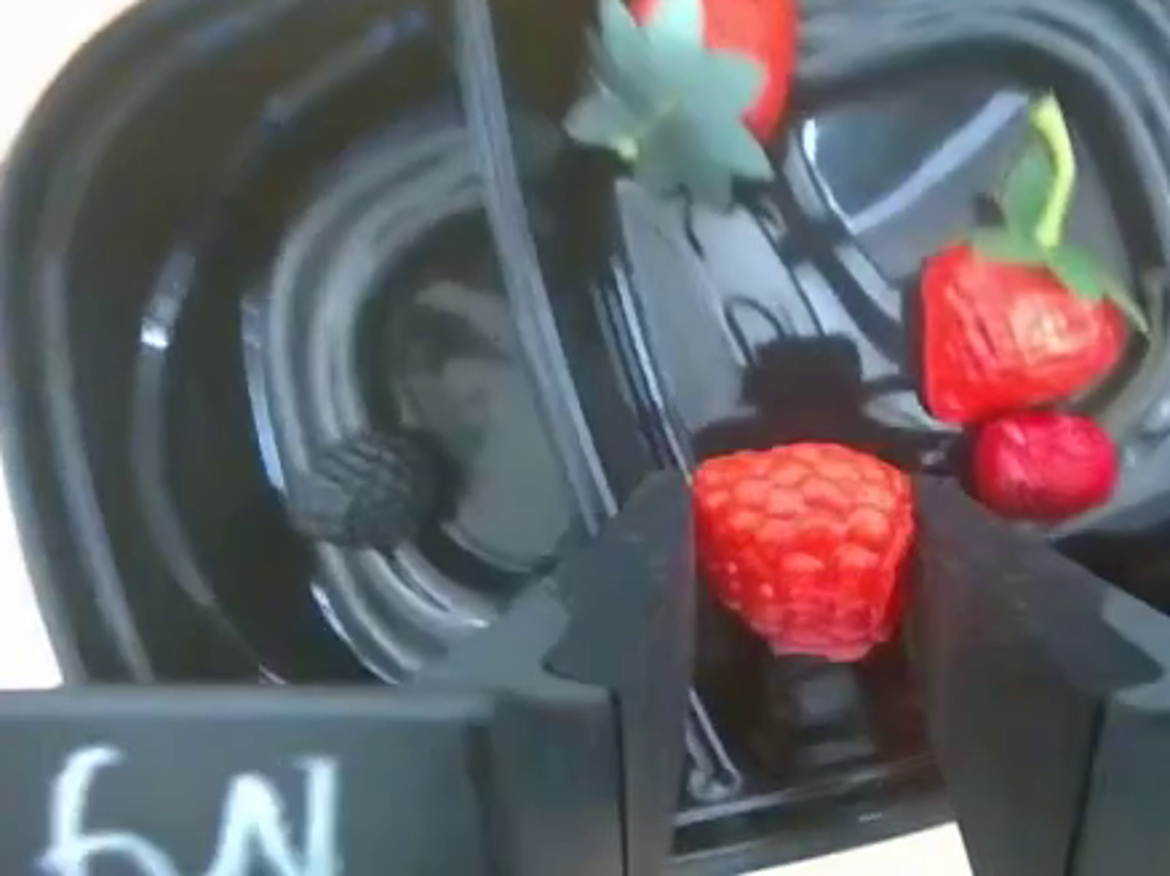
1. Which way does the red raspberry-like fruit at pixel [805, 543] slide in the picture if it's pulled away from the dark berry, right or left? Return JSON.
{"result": "right"}
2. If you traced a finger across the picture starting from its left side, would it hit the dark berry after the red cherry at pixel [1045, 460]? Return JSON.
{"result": "no"}
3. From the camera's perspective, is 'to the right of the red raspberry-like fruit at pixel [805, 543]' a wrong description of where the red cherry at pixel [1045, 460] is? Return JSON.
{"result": "no"}
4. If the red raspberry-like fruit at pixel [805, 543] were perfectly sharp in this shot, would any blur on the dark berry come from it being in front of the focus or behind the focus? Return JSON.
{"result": "behind the focus"}
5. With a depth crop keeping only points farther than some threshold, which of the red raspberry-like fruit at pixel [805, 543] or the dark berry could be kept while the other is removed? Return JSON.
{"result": "the dark berry"}
